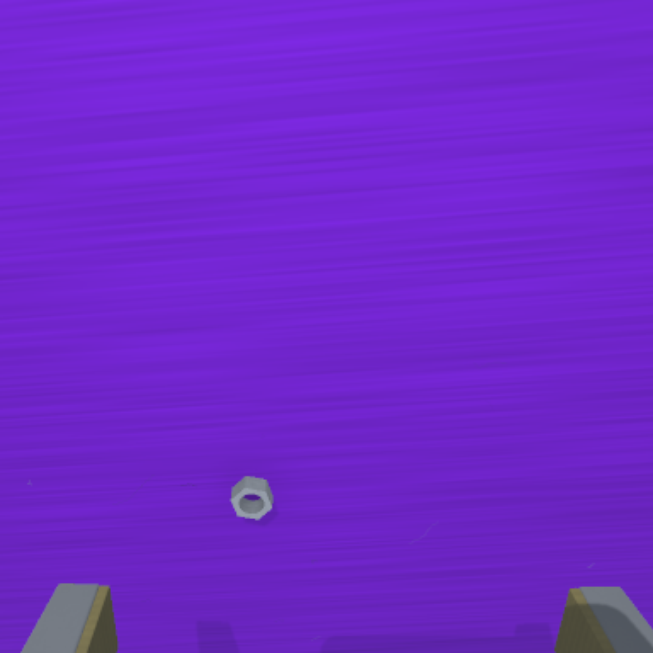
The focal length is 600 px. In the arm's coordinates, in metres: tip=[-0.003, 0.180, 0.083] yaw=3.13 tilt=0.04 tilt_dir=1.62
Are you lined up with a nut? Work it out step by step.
Nut: at (252, 505)
Spot straight below the gripper: (321, 450)
Error right in the picture ≈ -0.019 m
Error up in the picture ≈ -0.017 m
Picture right, in the arm's axes = (cos(yaw), sin(yaw)) = (cos(3.13), sin(3.13)) = (-1.000, 0.012)
Picture up, in the arm's axes = (-sin(yaw), cos(yaw)) = (-0.012, -1.000)
Move = error right × picture right + error up × picture up = -0.019 × (-1.000, 0.012) + (-0.017) × (-0.012, -1.000) = (0.019, 0.017) m
Goal = tip + move = (-0.003, 0.180) + (0.019, 0.017) = (0.016, 0.197) m
Distance to move = √(0.019² + 0.017²) = 0.025 m
Lined up (within 0.02 m)? 0.025 ≥ 0.02, so no
